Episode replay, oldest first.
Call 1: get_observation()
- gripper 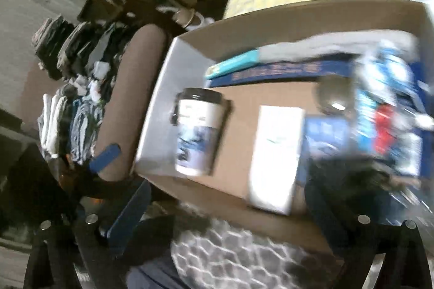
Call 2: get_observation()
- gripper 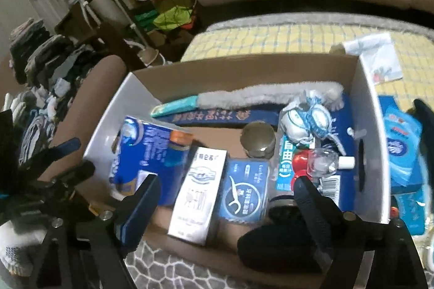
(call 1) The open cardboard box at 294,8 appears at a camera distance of 19.4 centimetres.
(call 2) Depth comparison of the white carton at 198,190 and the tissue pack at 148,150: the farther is the white carton.
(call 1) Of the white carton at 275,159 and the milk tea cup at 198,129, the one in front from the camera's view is the white carton.
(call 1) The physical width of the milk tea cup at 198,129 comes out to 7.2 centimetres.
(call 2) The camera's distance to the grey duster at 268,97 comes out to 27.0 centimetres.
